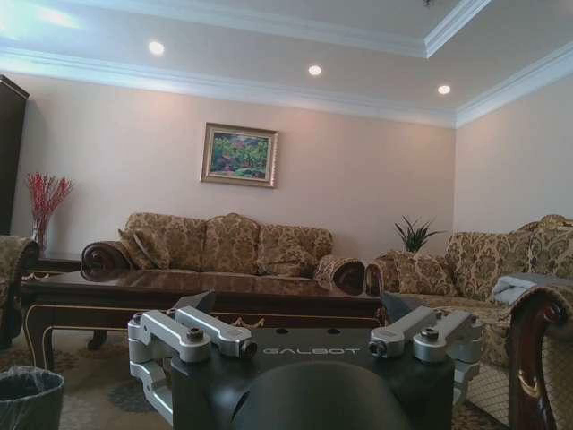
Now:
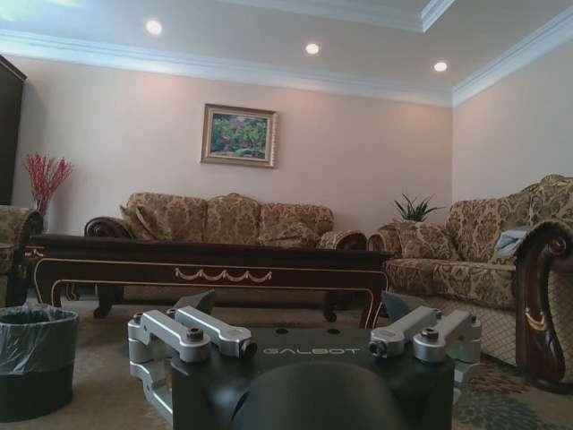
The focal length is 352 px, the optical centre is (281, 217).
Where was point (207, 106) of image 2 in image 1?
[208, 125]
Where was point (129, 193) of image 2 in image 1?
[128, 214]
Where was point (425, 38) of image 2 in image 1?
[429, 63]
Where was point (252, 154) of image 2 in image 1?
[252, 174]
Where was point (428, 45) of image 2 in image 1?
[431, 70]
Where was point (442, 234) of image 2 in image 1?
[440, 267]
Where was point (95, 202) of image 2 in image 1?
[95, 221]
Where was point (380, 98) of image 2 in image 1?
[383, 119]
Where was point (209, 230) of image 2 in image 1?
[208, 252]
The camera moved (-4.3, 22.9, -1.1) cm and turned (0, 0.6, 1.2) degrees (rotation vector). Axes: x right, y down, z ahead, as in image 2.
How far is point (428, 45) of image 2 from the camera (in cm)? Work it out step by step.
In image 1: (431, 70)
Lens distortion: small
With the camera's turn undone = (431, 70) rotated by (0, -0.6, -1.2) degrees = (424, 68)
Shift in y = 68 - 45 = 23 px
Pixels from centre = 68 - 217 = -149 px
Depth = (focal length * move down - pixels from centre * move ahead) / shift = (352 * 22.9 - (-149) * (-1.1)) / 23 = (8060.8 - 163.9) / 23 = 7896.9 / 23 = 343.3 cm
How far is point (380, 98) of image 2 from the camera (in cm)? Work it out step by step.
In image 1: (383, 119)
Lens distortion: small
With the camera's turn undone = (383, 119) rotated by (0, -0.6, -1.2) degrees = (377, 117)
Shift in y = 117 - 98 = 19 px
Pixels from centre = 117 - 217 = -100 px
Depth = (focal length * move down - pixels from centre * move ahead) / shift = (352 * 22.9 - (-100) * (-1.1)) / 19 = (8060.8 - 110) / 19 = 7950.8 / 19 = 418.5 cm
